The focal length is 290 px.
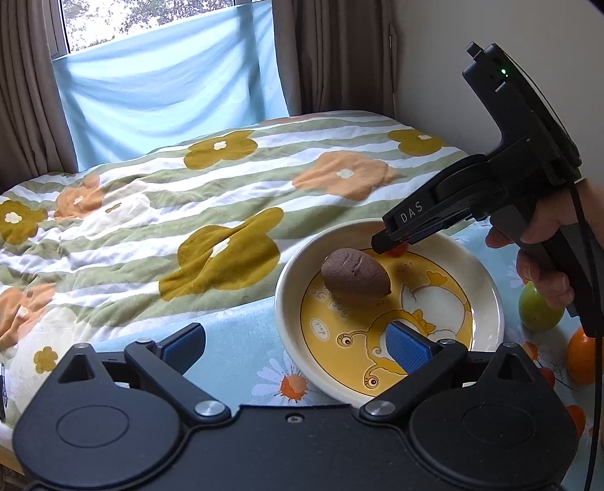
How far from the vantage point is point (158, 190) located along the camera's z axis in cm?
79.7

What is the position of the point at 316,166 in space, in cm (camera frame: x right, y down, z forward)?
(4.5, -23.6, 83.5)

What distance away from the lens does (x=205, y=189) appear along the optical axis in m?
0.79

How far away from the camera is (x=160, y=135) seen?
1251mm

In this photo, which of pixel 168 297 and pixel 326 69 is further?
pixel 326 69

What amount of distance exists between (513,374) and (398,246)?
20.8 centimetres

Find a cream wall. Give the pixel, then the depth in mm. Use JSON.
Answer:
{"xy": [434, 50], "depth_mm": 909}

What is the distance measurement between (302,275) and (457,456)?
9.06 inches

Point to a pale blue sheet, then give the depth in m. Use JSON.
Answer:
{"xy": [168, 88], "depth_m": 1.139}

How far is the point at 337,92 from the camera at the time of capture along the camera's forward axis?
1.31 m

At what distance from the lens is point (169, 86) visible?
1.13 meters

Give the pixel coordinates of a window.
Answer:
(144, 15)

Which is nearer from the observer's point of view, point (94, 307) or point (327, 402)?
point (327, 402)

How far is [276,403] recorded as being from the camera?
0.652 ft

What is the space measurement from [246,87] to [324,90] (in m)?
0.39

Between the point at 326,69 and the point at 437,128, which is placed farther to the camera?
the point at 326,69

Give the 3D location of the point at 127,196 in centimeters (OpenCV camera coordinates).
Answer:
(-56.0, -16.3, 79.6)

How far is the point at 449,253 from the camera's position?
0.883 ft

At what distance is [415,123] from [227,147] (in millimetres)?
893

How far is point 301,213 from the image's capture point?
632 millimetres
